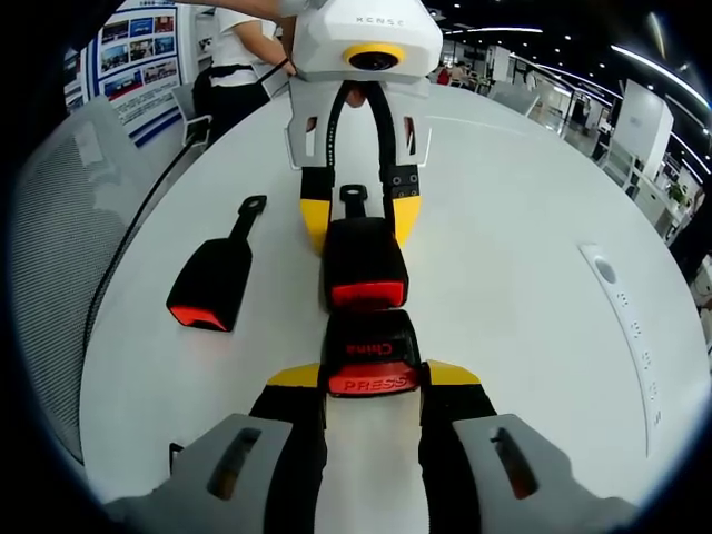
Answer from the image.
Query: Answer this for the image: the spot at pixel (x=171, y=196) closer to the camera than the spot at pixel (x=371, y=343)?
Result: No.
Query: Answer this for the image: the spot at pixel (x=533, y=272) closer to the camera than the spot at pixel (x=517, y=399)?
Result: No.
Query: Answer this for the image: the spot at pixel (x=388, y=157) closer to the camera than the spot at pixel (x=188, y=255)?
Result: Yes.
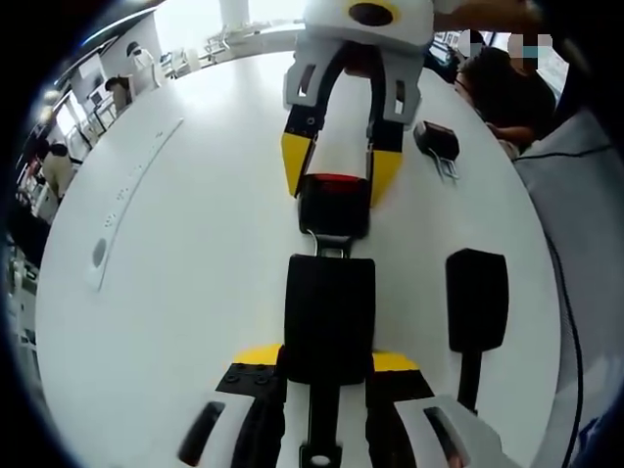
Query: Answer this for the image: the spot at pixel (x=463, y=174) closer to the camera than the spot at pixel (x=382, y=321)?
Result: No.
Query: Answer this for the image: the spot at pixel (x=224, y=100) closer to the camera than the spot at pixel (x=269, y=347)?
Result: No.
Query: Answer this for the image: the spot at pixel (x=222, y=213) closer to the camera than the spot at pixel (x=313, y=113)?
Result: No.
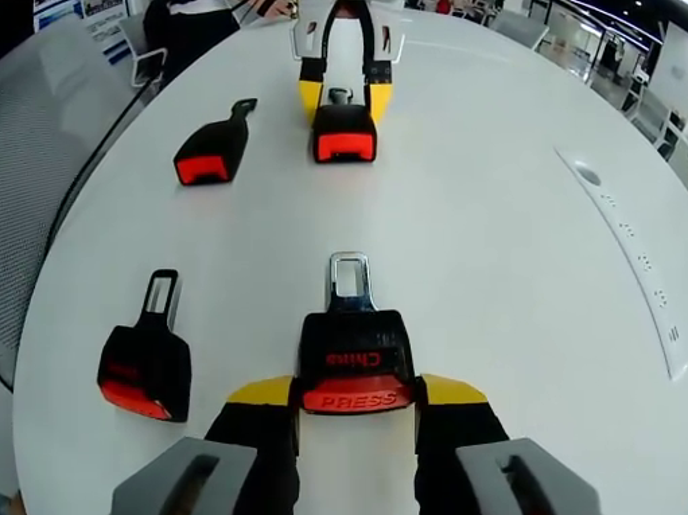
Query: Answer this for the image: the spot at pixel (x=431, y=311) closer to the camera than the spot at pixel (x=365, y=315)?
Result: No.
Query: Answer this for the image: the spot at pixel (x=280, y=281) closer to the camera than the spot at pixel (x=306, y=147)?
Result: Yes.
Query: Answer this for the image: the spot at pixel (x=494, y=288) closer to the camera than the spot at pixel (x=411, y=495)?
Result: No.
